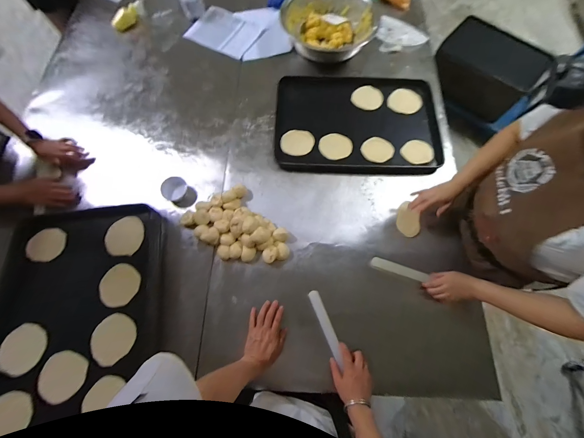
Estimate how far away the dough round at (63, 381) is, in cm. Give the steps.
Edge pixels: (62, 351), (62, 402)
Physical size ~ 12.6 cm
Size in pixels = 402 - 351 = 51 px
Focal length ~ 250 px
Depth = focal length * physical size / size in pixels = 250 * 12.6 / 51 = 61.8 cm
